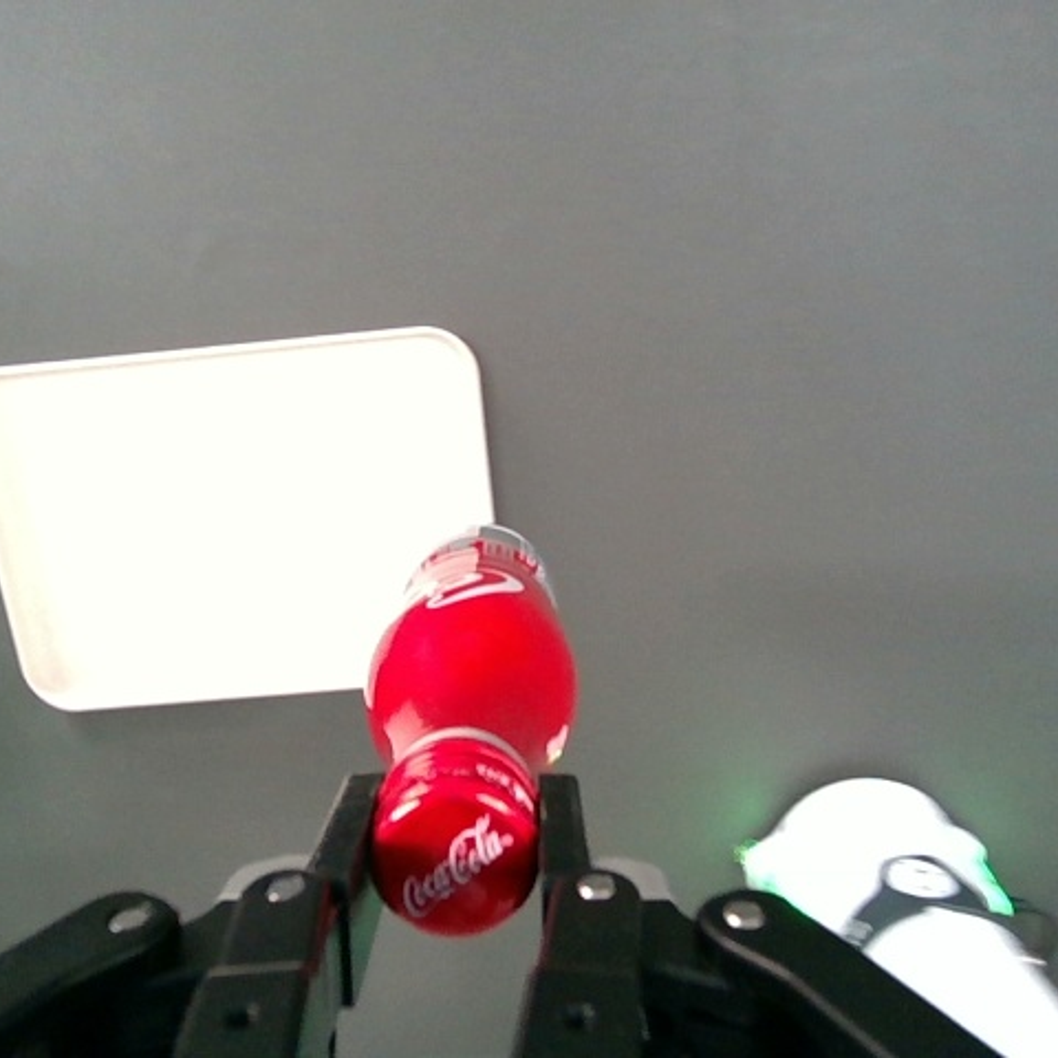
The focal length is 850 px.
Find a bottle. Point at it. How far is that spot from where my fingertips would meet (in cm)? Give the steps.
Where the fingertips would meet: at (450, 822), depth ~ 15.5 cm
Bottle: at (472, 684), depth ~ 17.3 cm
Forward = object depth - fingertip depth = 17.3 - 15.5 = 1.8 cm
Right of the fingertips ~ 0.3 cm
Down from the fingertips ~ -2.2 cm
Total distance = sqrt(forward**2 + right**2 + down**2) = sqrt(1.8**2 + 0.3**2 + (-2.2)**2) = 2.9 cm
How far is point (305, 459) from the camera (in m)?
0.586
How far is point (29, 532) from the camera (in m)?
0.603
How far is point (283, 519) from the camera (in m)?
0.599
